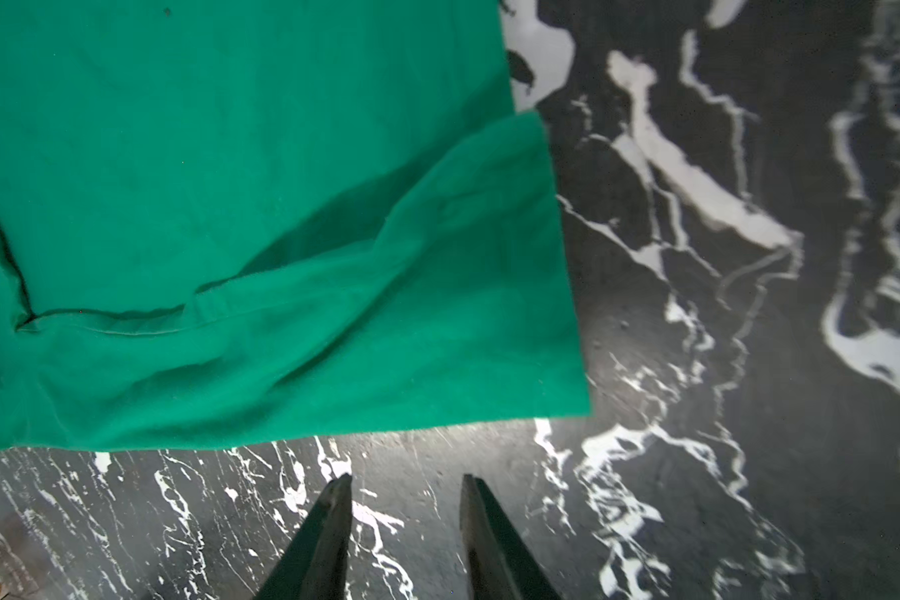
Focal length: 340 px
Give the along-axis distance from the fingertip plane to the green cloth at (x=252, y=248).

97 mm

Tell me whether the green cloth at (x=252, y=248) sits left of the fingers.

yes

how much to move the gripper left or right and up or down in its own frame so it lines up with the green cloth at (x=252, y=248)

left: 78 mm and up: 36 mm

